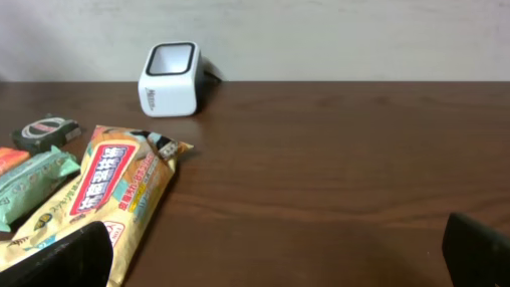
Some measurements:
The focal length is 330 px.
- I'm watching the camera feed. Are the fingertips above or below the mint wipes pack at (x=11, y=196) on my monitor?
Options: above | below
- below
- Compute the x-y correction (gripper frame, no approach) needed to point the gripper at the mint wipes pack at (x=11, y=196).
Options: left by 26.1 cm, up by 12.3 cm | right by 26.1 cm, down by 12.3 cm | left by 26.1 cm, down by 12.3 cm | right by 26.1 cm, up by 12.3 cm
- left by 26.1 cm, down by 12.3 cm
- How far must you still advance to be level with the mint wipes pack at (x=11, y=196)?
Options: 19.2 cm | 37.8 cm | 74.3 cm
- 19.2 cm
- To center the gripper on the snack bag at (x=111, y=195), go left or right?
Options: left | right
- left
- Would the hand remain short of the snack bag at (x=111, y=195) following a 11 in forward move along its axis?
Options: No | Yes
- No
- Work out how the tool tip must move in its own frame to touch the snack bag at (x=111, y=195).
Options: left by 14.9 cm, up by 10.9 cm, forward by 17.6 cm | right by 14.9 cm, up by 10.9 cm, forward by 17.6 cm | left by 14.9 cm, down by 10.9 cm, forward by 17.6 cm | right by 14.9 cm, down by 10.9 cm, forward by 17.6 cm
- left by 14.9 cm, down by 10.9 cm, forward by 17.6 cm
